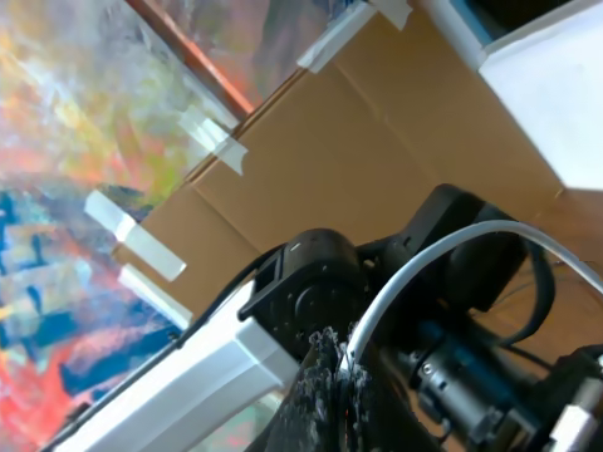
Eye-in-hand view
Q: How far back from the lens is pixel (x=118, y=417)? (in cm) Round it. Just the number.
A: 25
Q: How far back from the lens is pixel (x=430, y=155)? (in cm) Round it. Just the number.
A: 87
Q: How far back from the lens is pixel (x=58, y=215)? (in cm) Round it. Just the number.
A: 83
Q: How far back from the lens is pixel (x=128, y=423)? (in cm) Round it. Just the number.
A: 24
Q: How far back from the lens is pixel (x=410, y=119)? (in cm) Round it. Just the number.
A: 86
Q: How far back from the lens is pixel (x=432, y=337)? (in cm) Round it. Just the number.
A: 23
